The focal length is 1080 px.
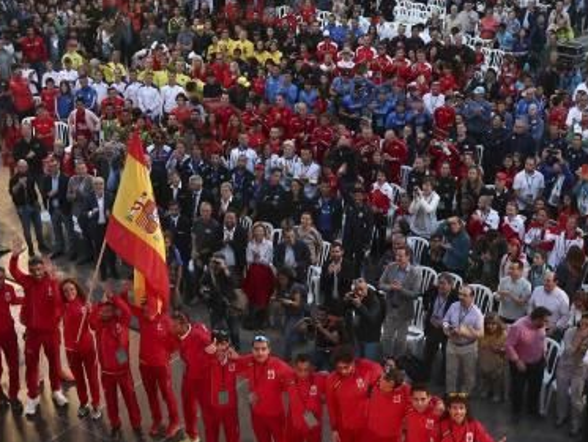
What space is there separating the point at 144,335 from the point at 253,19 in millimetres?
14398

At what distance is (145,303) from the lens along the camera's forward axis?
1031cm

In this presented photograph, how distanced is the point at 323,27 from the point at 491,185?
8168mm

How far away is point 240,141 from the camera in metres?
16.1

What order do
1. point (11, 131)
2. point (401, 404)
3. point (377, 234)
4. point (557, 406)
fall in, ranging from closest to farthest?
point (401, 404)
point (557, 406)
point (377, 234)
point (11, 131)

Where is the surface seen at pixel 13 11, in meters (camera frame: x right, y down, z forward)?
(-6.13, -4.54, 24.20)

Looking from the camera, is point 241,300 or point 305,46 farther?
point 305,46

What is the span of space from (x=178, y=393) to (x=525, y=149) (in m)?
6.92

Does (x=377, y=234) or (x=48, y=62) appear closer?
(x=377, y=234)

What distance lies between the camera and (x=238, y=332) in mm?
12863

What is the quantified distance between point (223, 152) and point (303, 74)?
330cm

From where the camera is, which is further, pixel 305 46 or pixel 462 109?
pixel 305 46

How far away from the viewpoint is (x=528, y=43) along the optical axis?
2221 centimetres

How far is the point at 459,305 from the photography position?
36.1ft

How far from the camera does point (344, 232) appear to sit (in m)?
13.8

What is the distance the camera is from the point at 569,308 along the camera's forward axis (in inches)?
447

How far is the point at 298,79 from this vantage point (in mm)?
18583

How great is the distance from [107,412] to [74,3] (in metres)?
15.3

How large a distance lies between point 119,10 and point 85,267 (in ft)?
31.0

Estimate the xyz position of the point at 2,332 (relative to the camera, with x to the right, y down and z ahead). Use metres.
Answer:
(-2.97, 1.13, 11.01)

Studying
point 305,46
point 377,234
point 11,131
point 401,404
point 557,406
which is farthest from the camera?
point 305,46

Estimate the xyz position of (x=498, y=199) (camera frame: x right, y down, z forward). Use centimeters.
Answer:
(262, -27, 1391)

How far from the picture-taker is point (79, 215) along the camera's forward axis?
14.7 metres
